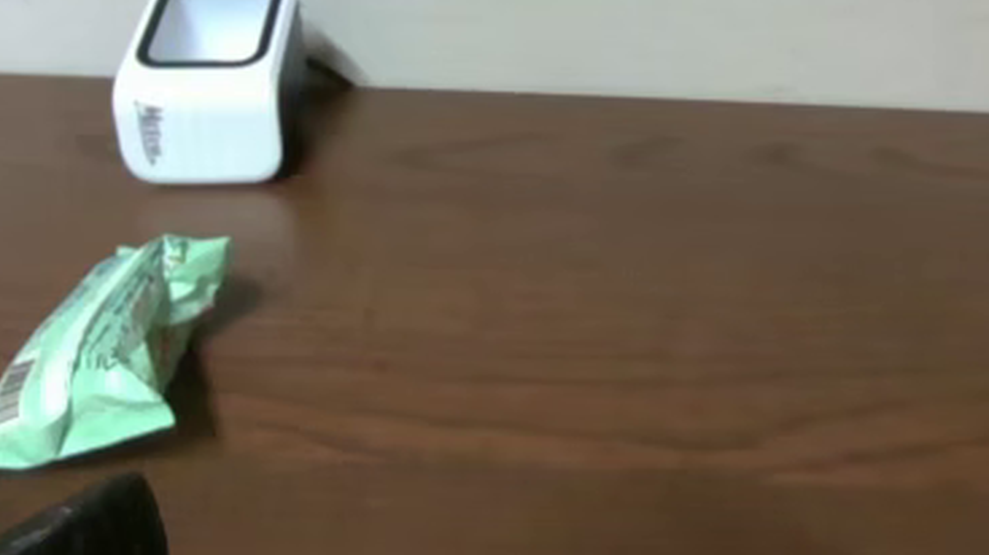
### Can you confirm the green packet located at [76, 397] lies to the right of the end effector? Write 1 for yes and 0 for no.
0

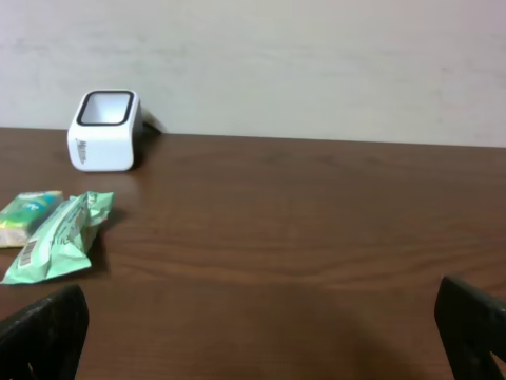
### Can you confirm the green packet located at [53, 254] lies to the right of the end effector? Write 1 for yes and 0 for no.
0

